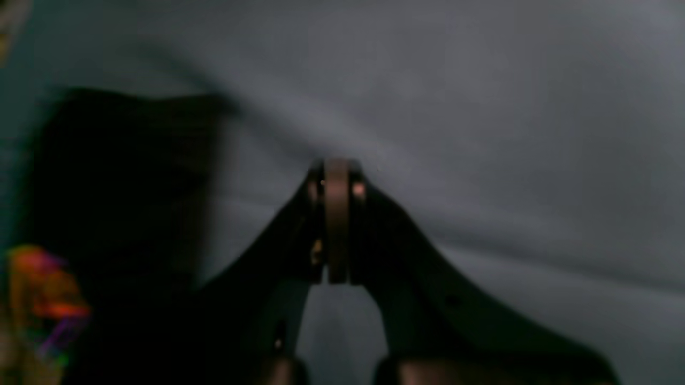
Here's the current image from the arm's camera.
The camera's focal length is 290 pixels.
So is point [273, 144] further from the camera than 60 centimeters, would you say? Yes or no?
No
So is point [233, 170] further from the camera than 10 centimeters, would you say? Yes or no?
Yes
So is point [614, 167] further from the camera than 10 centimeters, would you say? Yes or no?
Yes
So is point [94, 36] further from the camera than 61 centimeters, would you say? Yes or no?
No
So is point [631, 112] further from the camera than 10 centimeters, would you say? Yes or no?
Yes
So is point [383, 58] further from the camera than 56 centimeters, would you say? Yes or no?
No
